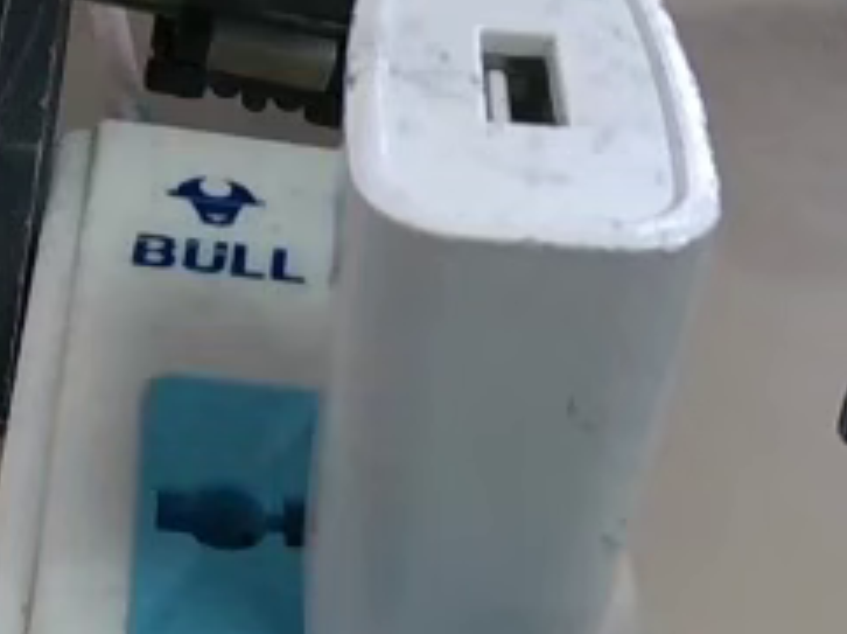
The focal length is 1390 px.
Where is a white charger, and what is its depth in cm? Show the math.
Pixel: (509, 376)
Edge pixels: (335, 319), (677, 348)
Apparent size = √((677 - 335)² + (348 - 319)²) = 343 px
Actual size ≈ 2.2 cm
Depth = focal length · actual size / apparent size = 1390 · 2.2 / 343 = 8.9 cm
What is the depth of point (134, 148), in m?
0.155
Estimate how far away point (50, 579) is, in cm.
11.2
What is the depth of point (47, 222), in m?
0.146
